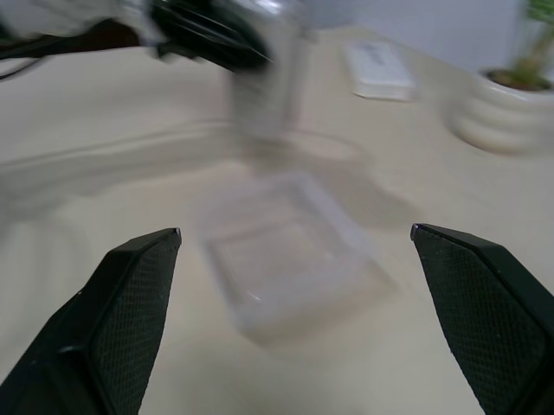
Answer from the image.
| the spot at pixel (470, 319) depth value (millimetres) | 74 |
| range to the spot at pixel (434, 235) (millimetres) | 90 |
| the spot at pixel (525, 303) to the spot at pixel (150, 341) straight line (millimetres) | 75 |
| nearest pick (the spot at pixel (525, 303), the spot at pixel (236, 253)) | spot at pixel (525, 303) |
| closest to lens, the spot at pixel (226, 29) or the spot at pixel (150, 341) | spot at pixel (150, 341) |
| the spot at pixel (85, 27) depth (from camera) (millimetres) | 240 |
